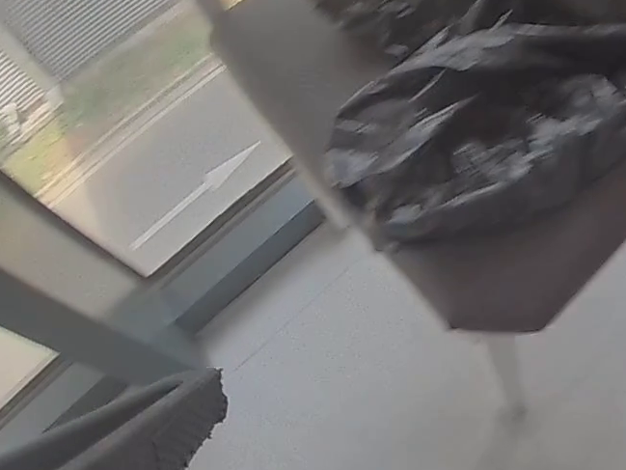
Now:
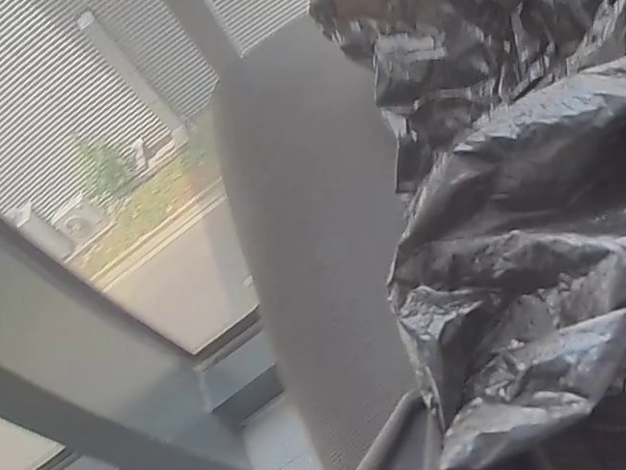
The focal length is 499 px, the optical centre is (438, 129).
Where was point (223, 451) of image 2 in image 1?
[189, 355]
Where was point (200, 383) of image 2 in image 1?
[157, 301]
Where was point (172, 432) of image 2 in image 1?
[148, 335]
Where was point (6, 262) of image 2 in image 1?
out of view
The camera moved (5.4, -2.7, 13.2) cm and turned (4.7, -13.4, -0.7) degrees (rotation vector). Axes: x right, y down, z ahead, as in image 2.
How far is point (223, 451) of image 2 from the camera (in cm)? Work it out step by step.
In image 1: (189, 355)
Lens distortion: too large to triangulate
Depth by eye ≈ 50.3 cm
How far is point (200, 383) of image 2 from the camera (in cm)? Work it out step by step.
In image 1: (157, 301)
Lens distortion: too large to triangulate
Depth by eye ≈ 56.8 cm
